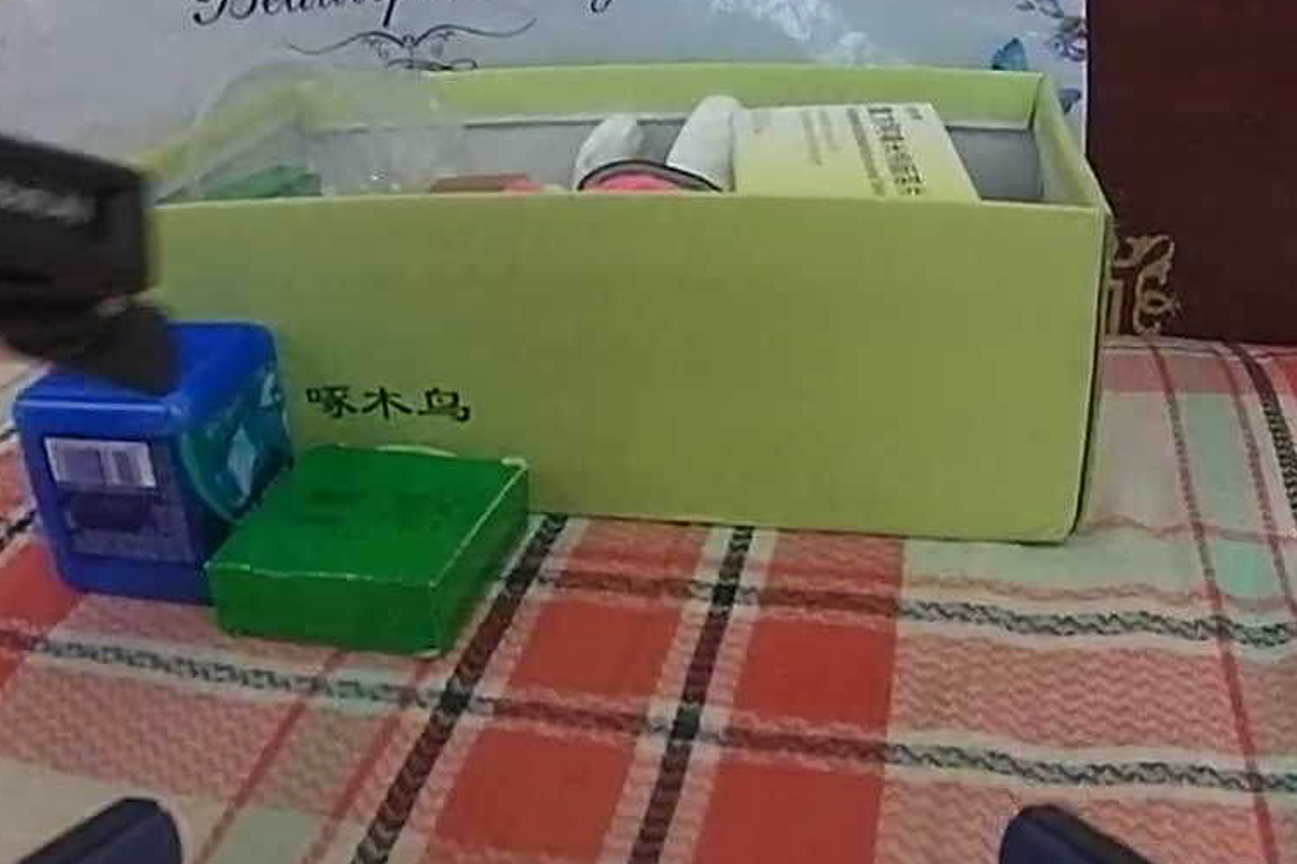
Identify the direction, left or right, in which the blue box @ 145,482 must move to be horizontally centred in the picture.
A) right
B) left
A) right
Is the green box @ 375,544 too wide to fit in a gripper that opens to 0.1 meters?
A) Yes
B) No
B) No
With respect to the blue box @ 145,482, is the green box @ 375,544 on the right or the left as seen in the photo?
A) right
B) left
A) right
